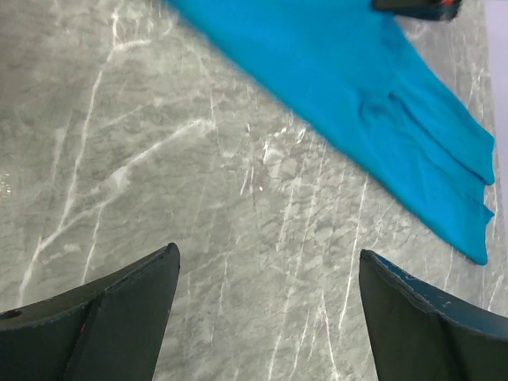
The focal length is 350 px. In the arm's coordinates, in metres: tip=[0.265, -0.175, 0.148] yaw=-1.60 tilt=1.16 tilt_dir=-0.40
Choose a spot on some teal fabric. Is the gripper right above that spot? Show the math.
Teal fabric: at (338, 59)
Where the gripper would land: (154, 257)
Offset right in the image ≈ 0.182 m
Offset up in the image ≈ 0.223 m
Image right, in the arm's axes = (cos(yaw), sin(yaw)) = (cos(-1.60), sin(-1.60)) = (-0.029, -1.000)
Image up, in the arm's axes = (-sin(yaw), cos(yaw)) = (1.000, -0.029)
Move = offset right · image right + offset up · image up = 0.182 · (-0.029, -1.000) + 0.223 · (1.000, -0.029) = (0.218, -0.188) m
New position = tip + move = (0.265, -0.175) + (0.218, -0.188) = (0.483, -0.363) m
Length of the move = √(0.218² + (-0.188)²) = 0.288 m
Lined up (within 0.02 m)? 0.288 ≥ 0.02, so no
